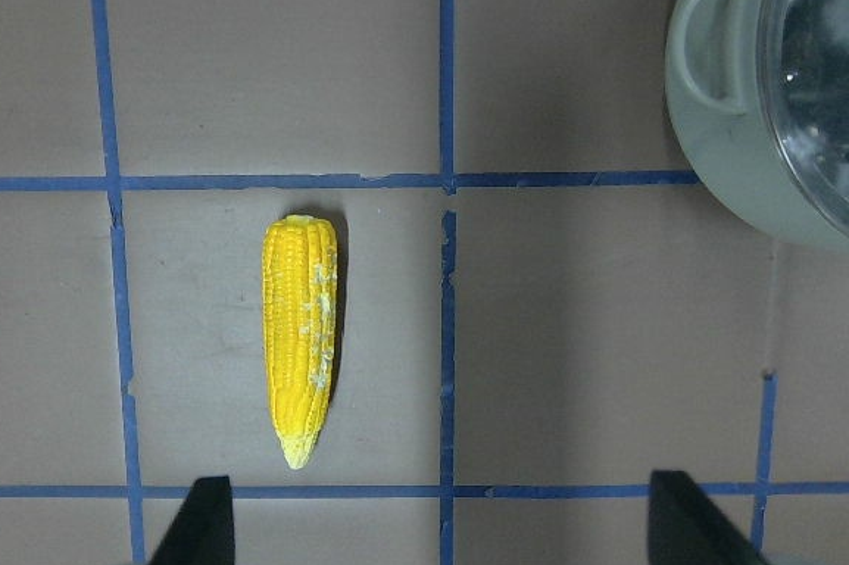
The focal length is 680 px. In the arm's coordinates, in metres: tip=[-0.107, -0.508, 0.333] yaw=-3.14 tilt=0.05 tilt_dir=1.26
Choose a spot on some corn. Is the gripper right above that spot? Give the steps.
Corn: pixel (300, 249)
Spot straight below the gripper: (406, 252)
Offset right in the picture: about -0.071 m
Offset up in the picture: about 0.010 m
Picture right, in the arm's axes = (cos(yaw), sin(yaw)) = (cos(-3.14), sin(-3.14)) = (-1.000, -0.002)
Picture up, in the arm's axes = (-sin(yaw), cos(yaw)) = (0.002, -1.000)
Move = offset right * picture right + offset up * picture up = -0.071 * (-1.000, -0.002) + 0.010 * (0.002, -1.000) = (0.071, -0.010) m
Target = tip + move = (-0.107, -0.508) + (0.071, -0.010) = (-0.036, -0.518) m
Distance to move = sqrt(0.071^2 + (-0.010)^2) = 0.072 m
Lined up (within 0.02 m)? 0.072 >= 0.02, so no
